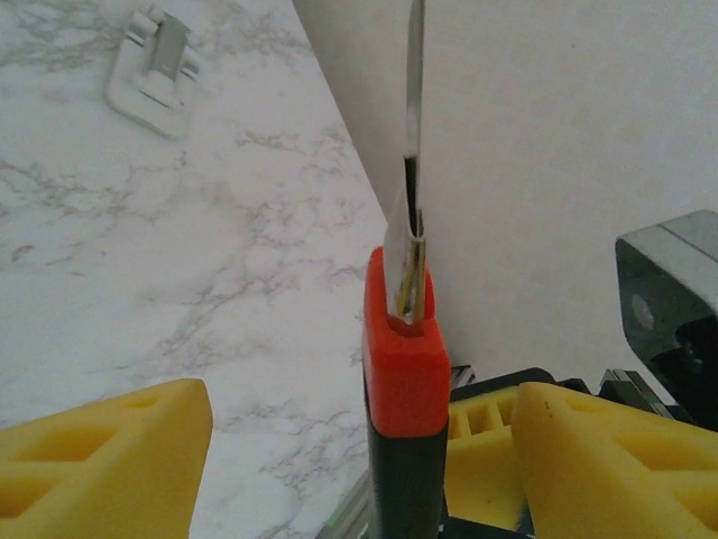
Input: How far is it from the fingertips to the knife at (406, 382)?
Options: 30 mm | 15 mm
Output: 30 mm
